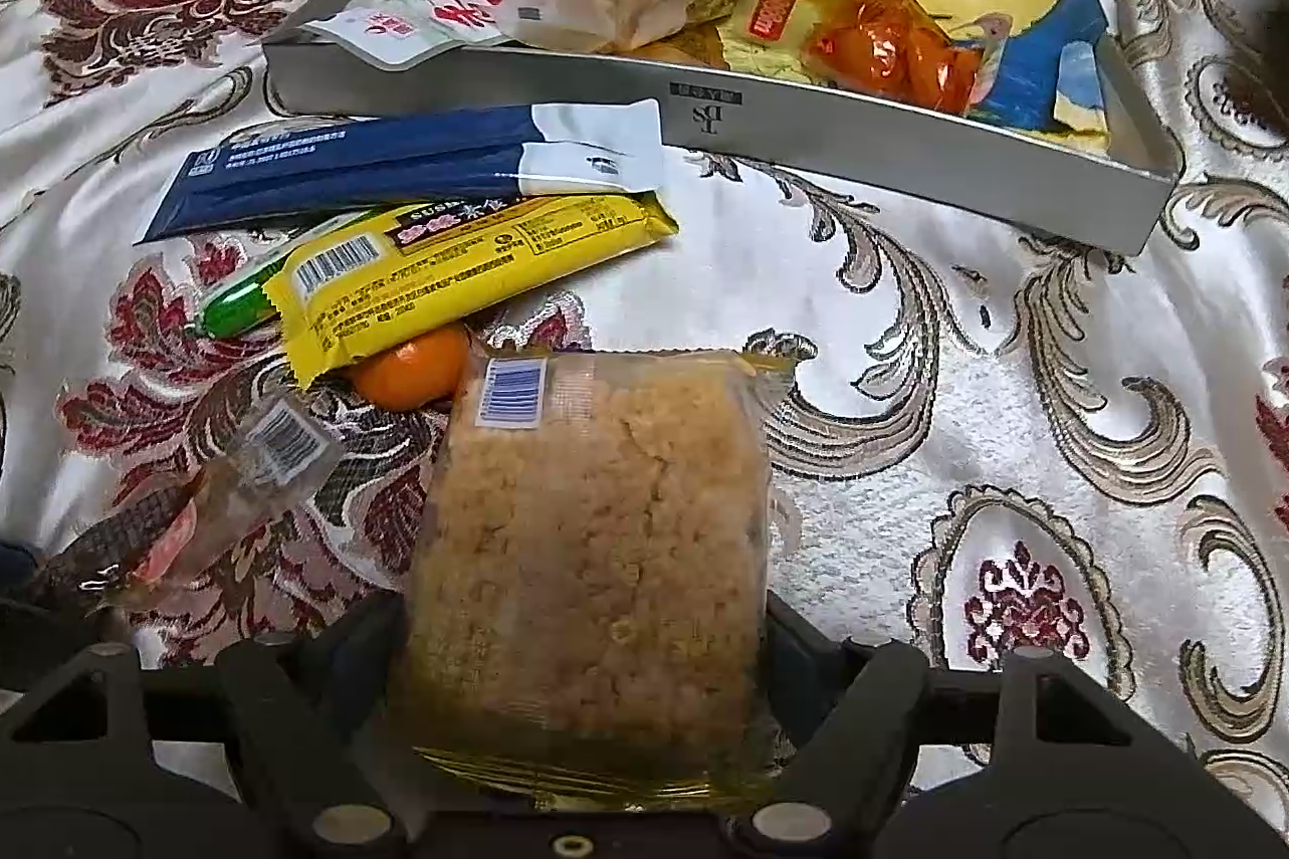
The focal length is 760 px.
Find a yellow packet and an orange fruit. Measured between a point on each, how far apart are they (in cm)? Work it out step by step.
Yellow packet: at (463, 270), depth ≈ 18.5 cm
Orange fruit: at (409, 366), depth ≈ 18.6 cm
Gap in the image plane ≈ 2.8 cm
Depth gap = 18.6 − 18.5 = 0.1 cm
Straight-line distance = √(gap in the image plane² + depth gap²) = √(2.8² + 0.1²) = 2.8 cm
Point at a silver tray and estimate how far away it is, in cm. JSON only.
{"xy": [724, 121], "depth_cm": 22.4}
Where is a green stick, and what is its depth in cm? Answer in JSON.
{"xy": [232, 306], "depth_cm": 20.1}
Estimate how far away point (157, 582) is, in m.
0.161
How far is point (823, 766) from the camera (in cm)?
6.5
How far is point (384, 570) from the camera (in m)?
0.166
